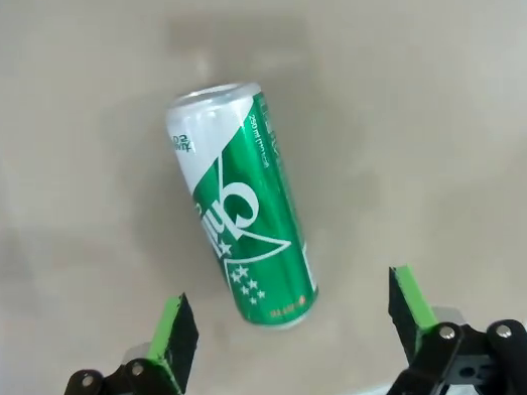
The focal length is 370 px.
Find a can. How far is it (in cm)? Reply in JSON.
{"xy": [220, 129], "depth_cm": 16.6}
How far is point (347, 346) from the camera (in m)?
0.282
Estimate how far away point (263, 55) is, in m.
0.205
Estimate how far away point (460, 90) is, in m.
0.235
